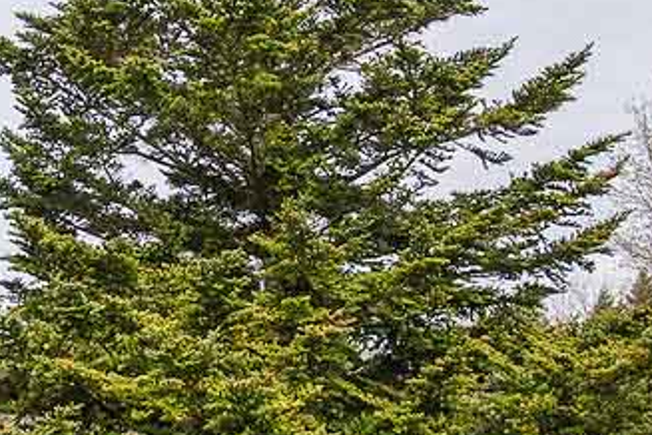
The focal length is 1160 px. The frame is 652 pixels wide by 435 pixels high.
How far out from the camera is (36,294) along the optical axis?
1250cm

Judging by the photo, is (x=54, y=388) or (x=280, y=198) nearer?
(x=54, y=388)

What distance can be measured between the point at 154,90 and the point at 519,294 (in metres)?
4.77

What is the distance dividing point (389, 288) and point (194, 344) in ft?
9.12

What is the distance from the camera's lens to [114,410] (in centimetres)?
1184

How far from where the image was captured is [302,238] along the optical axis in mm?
12128

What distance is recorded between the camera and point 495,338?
43.0 feet

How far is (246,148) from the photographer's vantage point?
1386cm

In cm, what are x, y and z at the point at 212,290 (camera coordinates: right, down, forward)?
(-120, 77, 1218)

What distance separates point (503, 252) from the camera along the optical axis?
13.5 metres

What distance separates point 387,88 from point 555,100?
6.49ft

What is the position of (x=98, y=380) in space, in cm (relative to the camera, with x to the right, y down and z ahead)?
(-218, 156, 1094)

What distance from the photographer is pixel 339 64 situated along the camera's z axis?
14642 millimetres

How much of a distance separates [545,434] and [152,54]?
20.4 feet

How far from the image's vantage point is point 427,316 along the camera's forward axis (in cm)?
1340

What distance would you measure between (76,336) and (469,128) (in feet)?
17.0

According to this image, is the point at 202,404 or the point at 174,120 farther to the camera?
the point at 174,120

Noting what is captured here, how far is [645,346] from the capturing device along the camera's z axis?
1161 cm

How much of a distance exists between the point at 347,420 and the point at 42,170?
4.56 m

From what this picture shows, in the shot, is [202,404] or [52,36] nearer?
[202,404]

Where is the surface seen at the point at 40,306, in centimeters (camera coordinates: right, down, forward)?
(-307, 96, 1222)
